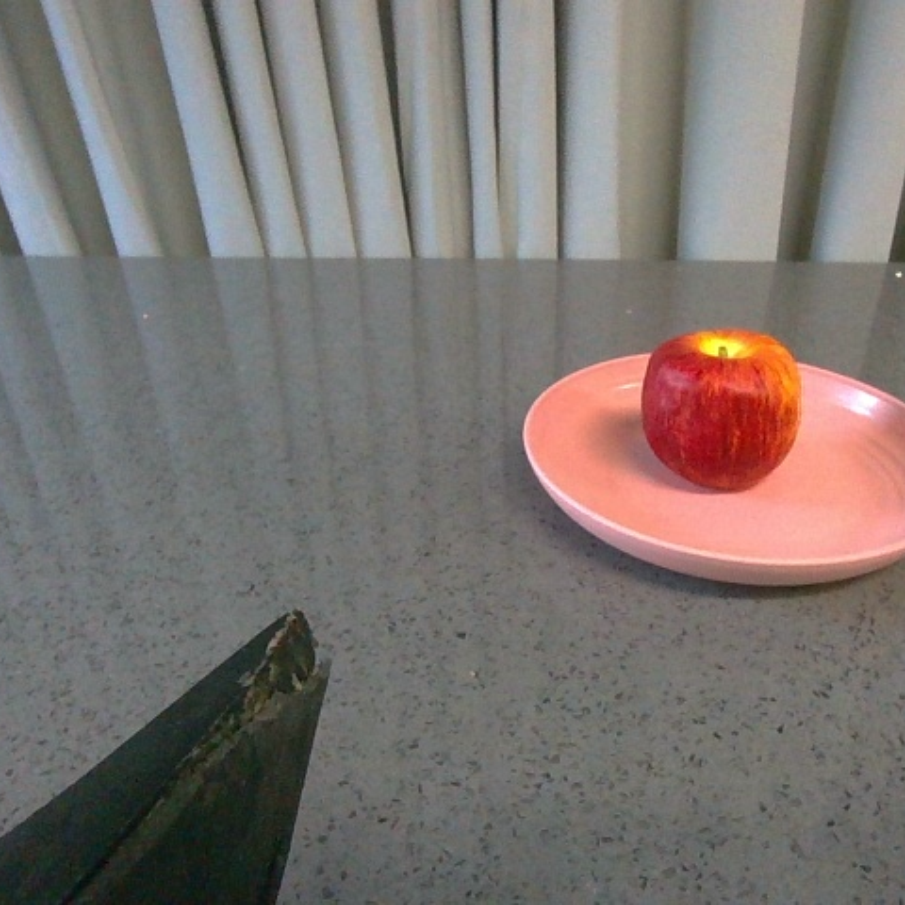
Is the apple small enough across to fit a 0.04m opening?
no

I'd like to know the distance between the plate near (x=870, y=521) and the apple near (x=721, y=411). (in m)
They're about 0.084m apart.

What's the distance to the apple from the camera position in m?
The camera is 0.310m from the apple.

